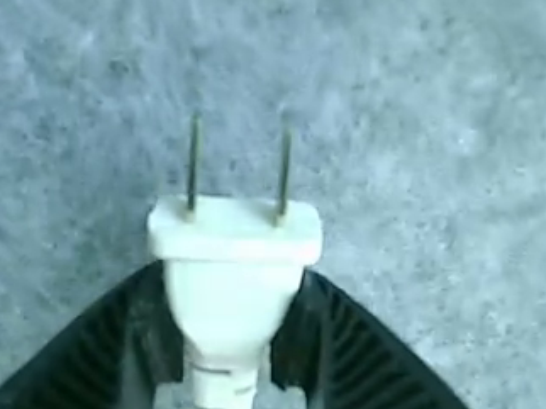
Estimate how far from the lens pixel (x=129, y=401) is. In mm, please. 100 mm or so.
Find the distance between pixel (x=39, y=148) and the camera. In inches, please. Estimated at 5.5 in.
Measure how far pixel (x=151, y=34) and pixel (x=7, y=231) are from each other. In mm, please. 46 mm or so.
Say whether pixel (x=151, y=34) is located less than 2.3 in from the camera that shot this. no
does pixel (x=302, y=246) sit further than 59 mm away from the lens yes
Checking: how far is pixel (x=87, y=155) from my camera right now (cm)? I'd say 14.1 cm.
